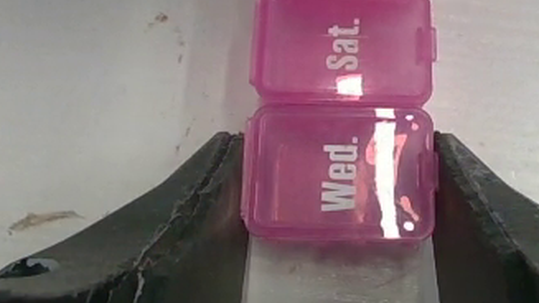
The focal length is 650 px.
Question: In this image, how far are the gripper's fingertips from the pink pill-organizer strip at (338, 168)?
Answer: 1.8 cm

